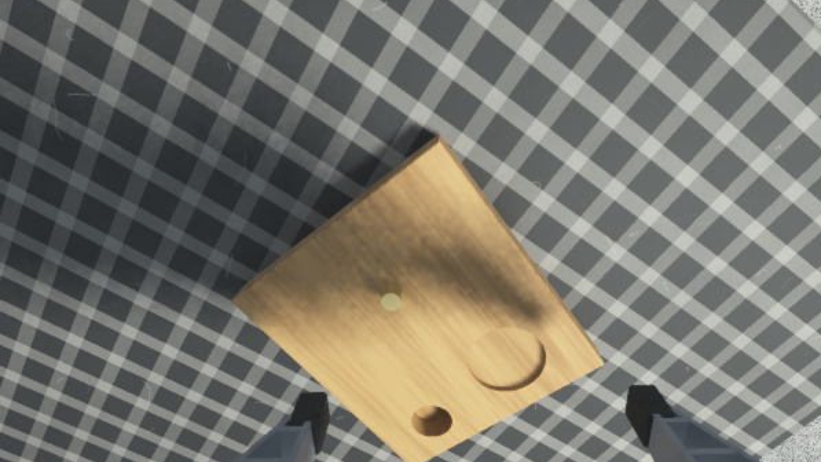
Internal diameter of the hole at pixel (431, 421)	2cm
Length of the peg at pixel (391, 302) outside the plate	1cm
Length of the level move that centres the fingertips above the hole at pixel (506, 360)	2cm
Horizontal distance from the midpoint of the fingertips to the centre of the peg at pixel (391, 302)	4cm
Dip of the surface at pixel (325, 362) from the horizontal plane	0 degrees
